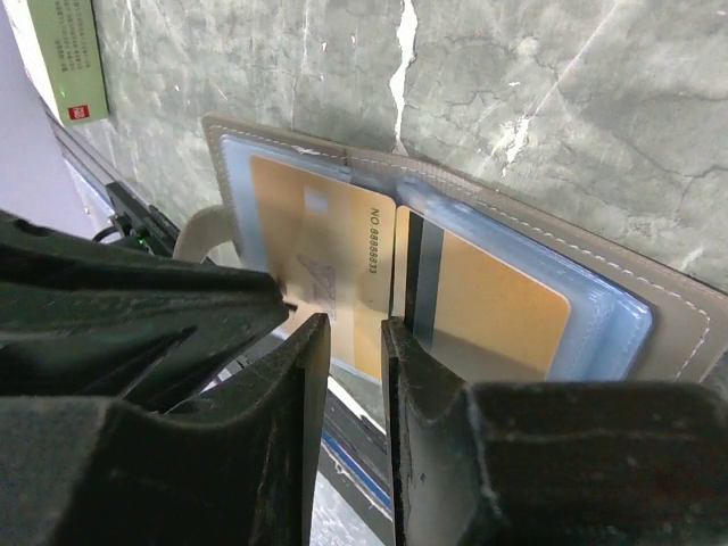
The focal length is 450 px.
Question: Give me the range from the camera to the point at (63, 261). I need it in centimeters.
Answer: approximately 12.7 cm

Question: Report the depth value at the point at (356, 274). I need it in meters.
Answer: approximately 0.149 m

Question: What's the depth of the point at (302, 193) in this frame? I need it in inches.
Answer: approximately 5.7 in

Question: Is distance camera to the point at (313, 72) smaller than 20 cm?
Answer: yes

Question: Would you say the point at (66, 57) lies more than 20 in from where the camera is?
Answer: no

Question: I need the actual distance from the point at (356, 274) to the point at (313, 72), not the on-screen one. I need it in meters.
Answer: approximately 0.066 m

